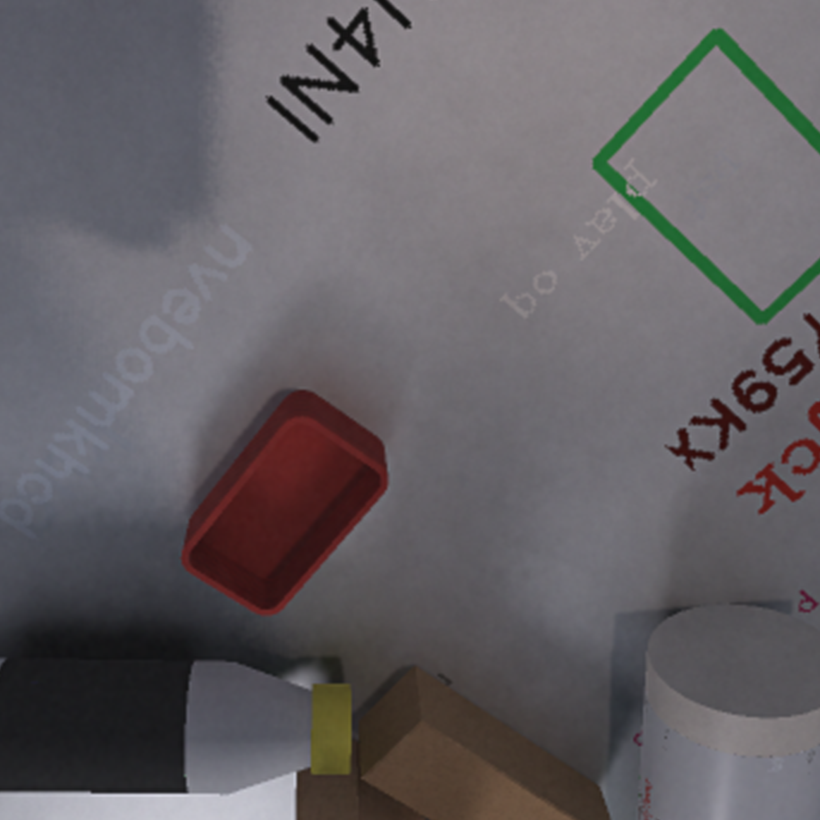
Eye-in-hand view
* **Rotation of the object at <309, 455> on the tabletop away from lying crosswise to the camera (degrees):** 51
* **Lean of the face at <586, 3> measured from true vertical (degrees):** 90
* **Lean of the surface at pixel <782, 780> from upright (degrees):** 83
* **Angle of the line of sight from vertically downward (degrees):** 24
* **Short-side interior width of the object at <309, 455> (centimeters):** 3.3
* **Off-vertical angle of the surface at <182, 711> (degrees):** 37
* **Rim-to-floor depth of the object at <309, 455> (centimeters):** 1.8
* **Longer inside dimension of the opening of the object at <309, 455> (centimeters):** 6.1
